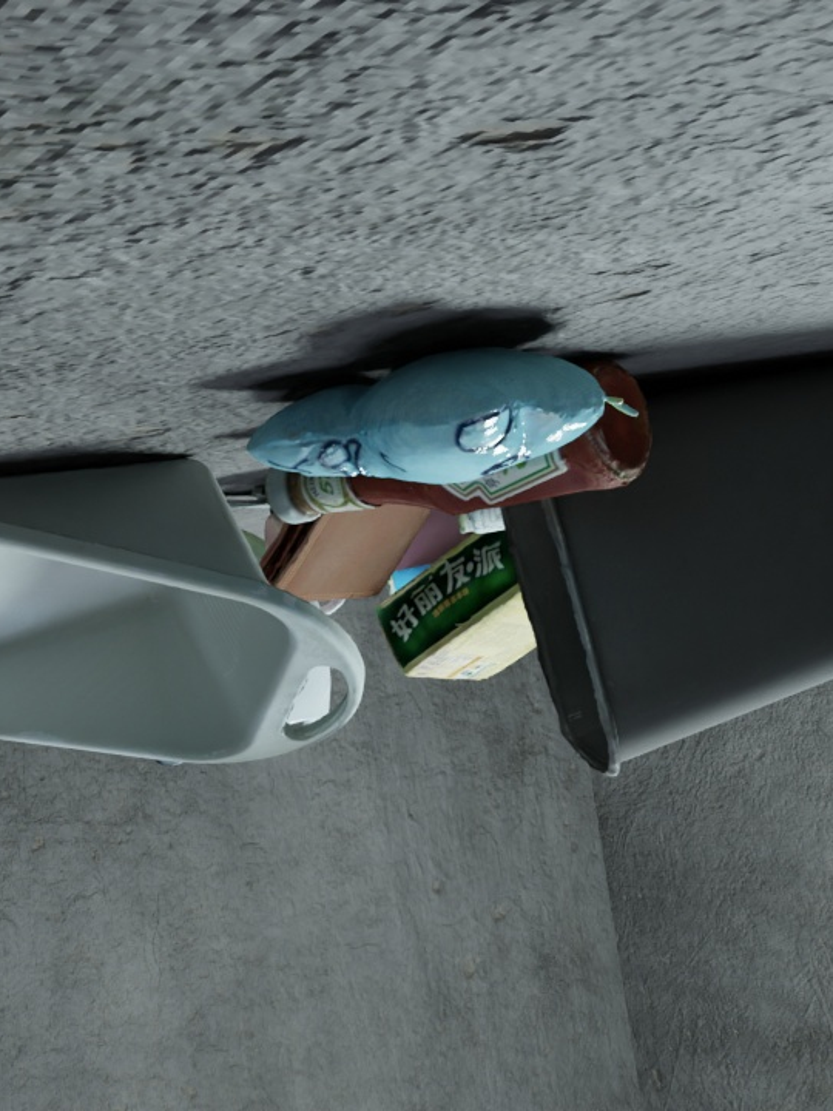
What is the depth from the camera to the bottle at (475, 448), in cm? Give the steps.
Edges: (263, 465), (645, 399)
Physical span across the line of sight ≈ 18.3 cm
Span in pixels = √((645 − 263)² + (465 − 399)²) = 388 px
Focal length ≈ 1420 px
Depth = focal length × physical span / span in pixels = 1420 × 18.3 / 388 = 67.0 cm
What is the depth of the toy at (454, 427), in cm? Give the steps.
Edges: (266, 466), (585, 368)
Physical span across the line of sight ≈ 13.0 cm
Span in pixels = √((585 − 266)² + (466 − 368)²) = 334 px
Depth = focal length × physical span / span in pixels = 1420 × 13.0 / 334 = 55.3 cm
